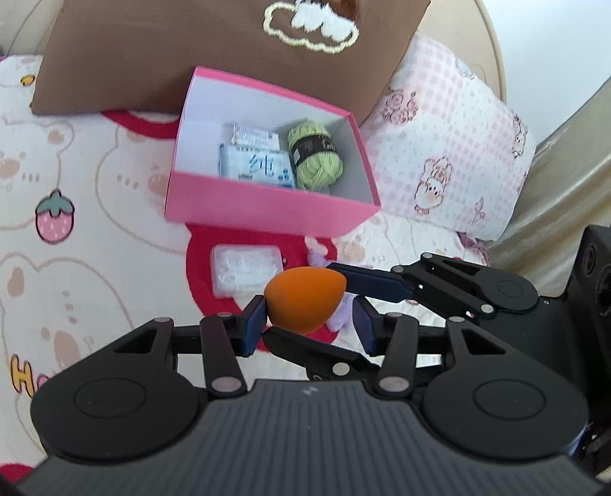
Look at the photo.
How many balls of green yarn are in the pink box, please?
Just one
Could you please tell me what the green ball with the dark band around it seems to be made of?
It seems to be made of yarn.
How much farther away does the pink box at [267, 213] sit than the surface at [315, 401]?
About 31.2cm
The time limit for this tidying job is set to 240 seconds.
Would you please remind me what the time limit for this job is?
240 seconds
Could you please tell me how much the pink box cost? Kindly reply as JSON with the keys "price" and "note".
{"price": null, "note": "The price of the pink box can't be told from the photo."}
